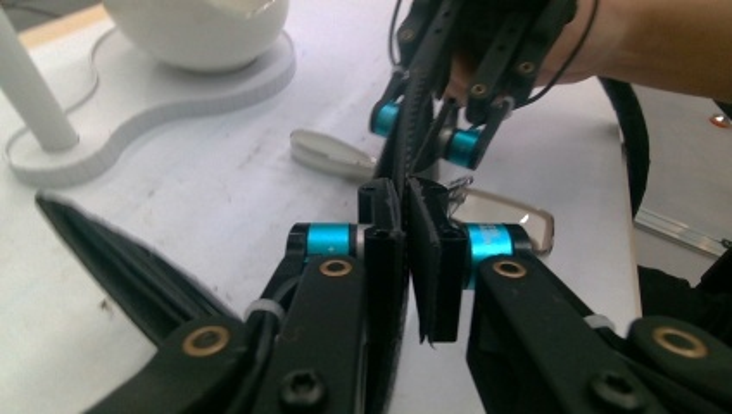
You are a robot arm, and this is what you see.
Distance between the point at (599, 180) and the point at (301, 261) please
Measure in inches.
11.2 in.
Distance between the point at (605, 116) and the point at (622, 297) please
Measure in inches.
8.2 in.
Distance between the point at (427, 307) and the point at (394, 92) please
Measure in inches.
4.5 in.
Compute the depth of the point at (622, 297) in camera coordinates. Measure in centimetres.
22.0 cm.
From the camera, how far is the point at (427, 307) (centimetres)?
8.6 cm.
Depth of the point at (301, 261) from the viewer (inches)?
3.4 in.
